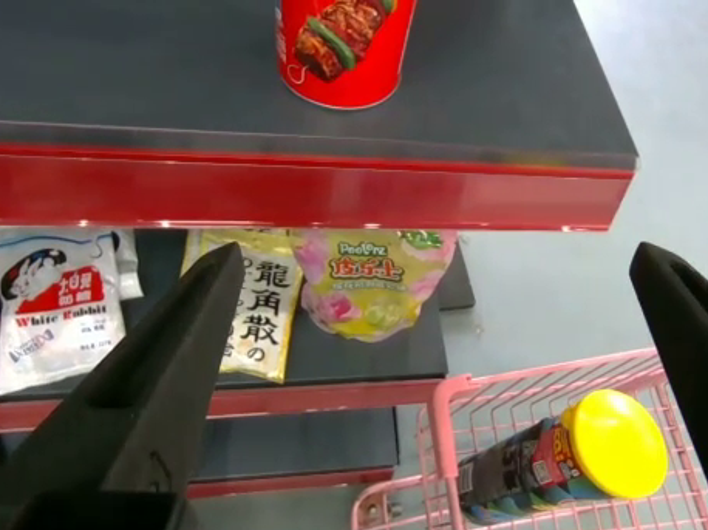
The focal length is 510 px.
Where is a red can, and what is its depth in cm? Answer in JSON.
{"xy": [340, 36], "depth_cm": 21.4}
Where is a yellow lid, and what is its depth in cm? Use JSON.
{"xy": [619, 445], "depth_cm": 32.1}
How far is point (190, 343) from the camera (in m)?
0.09
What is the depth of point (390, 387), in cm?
62.8
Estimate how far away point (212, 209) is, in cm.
24.6
